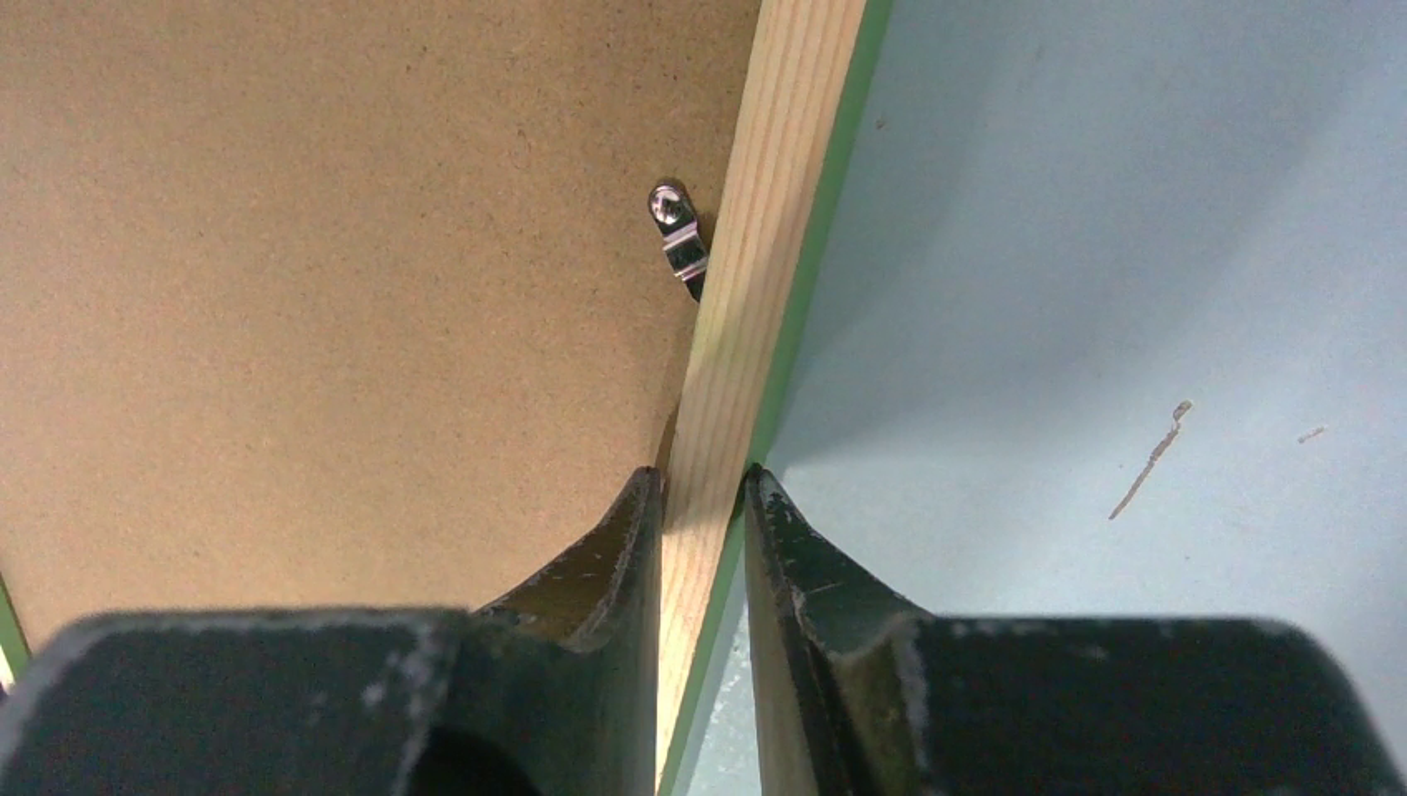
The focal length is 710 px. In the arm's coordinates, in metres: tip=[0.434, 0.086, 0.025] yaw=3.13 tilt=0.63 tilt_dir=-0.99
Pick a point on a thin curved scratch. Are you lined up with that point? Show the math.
Thin curved scratch: at (1185, 407)
Where the gripper would land if it went straight down: (709, 485)
Gap right in the image ≈ 0.083 m
Gap up in the image ≈ 0.027 m
Image right, in the arm's axes = (cos(yaw), sin(yaw)) = (cos(3.13), sin(3.13)) = (-1.000, 0.012)
Image up, in the arm's axes = (-sin(yaw), cos(yaw)) = (-0.012, -1.000)
Move = gap right · image right + gap up · image up = 0.083 · (-1.000, 0.012) + 0.027 · (-0.012, -1.000) = (-0.083, -0.026) m
Target = tip + move = (0.434, 0.086) + (-0.083, -0.026) = (0.351, 0.060) m
Distance to move = √((-0.083)² + (-0.026)²) = 0.087 m
Lined up (within 0.02 m)? 0.087 ≥ 0.02, so no
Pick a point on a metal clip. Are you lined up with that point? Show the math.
Metal clip: at (671, 208)
Where the gripper would land if it went straight down: (709, 485)
Gap right in the image ≈ -0.008 m
Gap up in the image ≈ 0.057 m
Image right, in the arm's axes = (cos(yaw), sin(yaw)) = (cos(3.13), sin(3.13)) = (-1.000, 0.012)
Image up, in the arm's axes = (-sin(yaw), cos(yaw)) = (-0.012, -1.000)
Move = gap right · image right + gap up · image up = -0.008 · (-1.000, 0.012) + 0.057 · (-0.012, -1.000) = (0.007, -0.057) m
Target = tip + move = (0.434, 0.086) + (0.007, -0.057) = (0.441, 0.029) m
Distance to move = √(0.007² + (-0.057)²) = 0.057 m
Lined up (within 0.02 m)? 0.057 ≥ 0.02, so no
